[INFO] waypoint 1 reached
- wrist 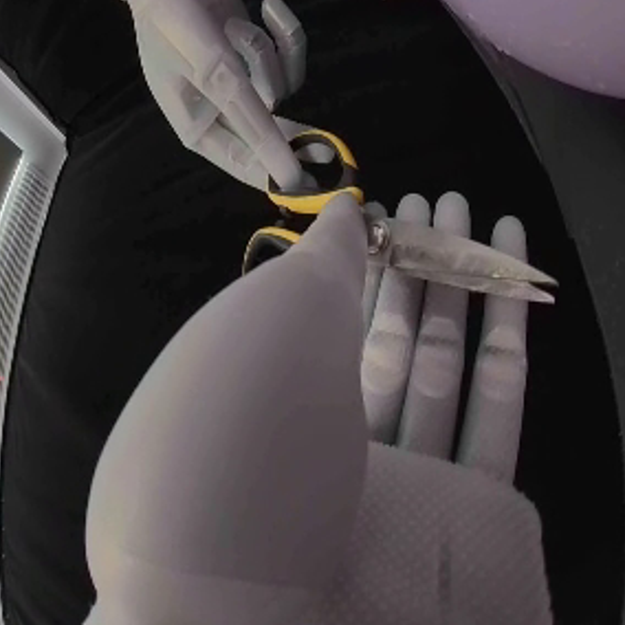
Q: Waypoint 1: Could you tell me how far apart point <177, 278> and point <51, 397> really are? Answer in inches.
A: 22.7 in
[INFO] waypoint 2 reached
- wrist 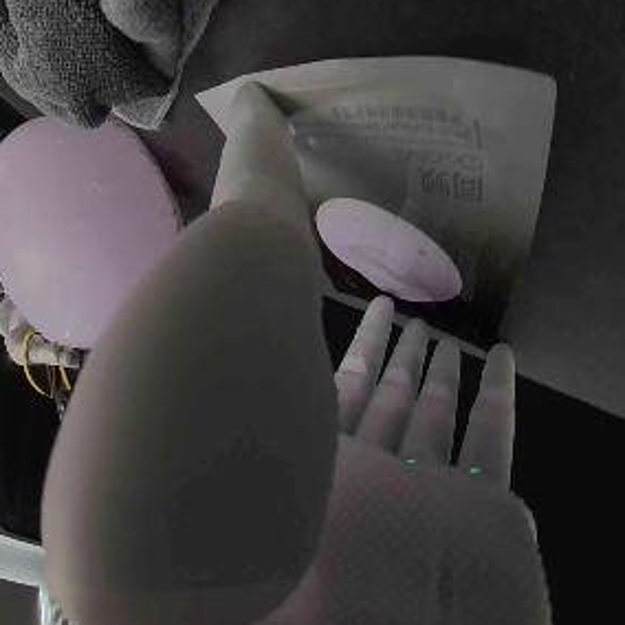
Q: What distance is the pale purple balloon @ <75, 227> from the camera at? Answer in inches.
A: 7.2 in
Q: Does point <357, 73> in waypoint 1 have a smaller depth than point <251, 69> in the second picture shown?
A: no
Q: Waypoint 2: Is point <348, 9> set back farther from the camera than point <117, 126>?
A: no
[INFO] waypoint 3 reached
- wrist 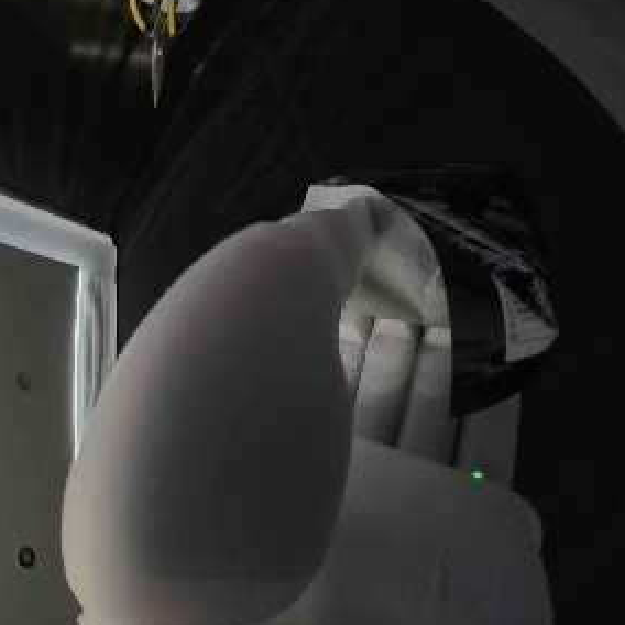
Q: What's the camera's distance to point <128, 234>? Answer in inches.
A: 55.5 in
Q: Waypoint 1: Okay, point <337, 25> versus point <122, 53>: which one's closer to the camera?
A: point <337, 25>
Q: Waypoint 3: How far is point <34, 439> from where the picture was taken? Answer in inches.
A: 33.3 in
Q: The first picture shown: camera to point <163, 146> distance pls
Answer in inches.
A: 35.0 in
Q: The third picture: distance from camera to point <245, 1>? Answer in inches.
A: 38.8 in
